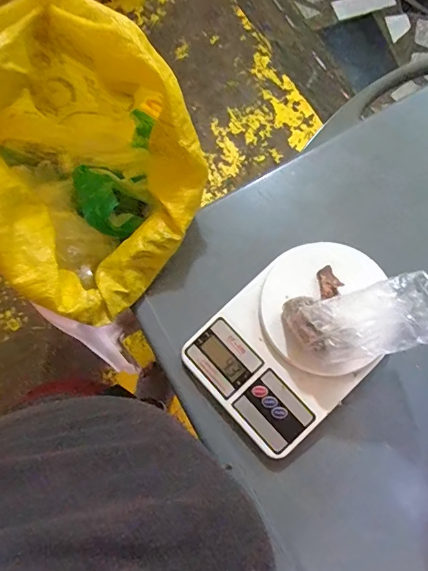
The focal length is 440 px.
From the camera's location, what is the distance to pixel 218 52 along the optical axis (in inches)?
63.07

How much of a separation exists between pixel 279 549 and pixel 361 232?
0.364 metres

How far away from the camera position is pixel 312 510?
452mm

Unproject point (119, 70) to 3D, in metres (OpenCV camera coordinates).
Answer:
(-0.094, -0.213, 0.434)

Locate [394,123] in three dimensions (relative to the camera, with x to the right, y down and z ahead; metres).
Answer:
(0.226, -0.203, 0.548)

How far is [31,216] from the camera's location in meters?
0.449

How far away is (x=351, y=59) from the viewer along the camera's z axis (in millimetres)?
1736

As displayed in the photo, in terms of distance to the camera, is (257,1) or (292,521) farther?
(257,1)

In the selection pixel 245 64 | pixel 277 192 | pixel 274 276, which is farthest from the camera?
pixel 245 64

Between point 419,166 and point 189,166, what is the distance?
0.975 feet

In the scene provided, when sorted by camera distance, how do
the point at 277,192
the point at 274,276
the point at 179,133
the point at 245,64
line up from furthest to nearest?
the point at 245,64 > the point at 277,192 > the point at 274,276 > the point at 179,133

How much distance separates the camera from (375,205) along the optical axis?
54.3cm

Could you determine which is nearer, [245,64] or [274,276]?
[274,276]

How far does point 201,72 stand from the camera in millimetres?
1591

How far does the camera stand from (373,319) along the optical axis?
396mm

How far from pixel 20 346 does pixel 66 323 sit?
585 millimetres

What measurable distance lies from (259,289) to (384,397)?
7.06 inches

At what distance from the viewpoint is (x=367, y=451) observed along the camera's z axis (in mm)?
465

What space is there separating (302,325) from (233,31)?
155.5 cm

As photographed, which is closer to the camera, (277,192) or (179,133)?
(179,133)

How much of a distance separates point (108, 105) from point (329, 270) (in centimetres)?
30.5

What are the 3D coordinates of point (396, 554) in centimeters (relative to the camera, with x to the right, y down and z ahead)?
(18.3, 26.9, 43.8)

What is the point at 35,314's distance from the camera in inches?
53.28
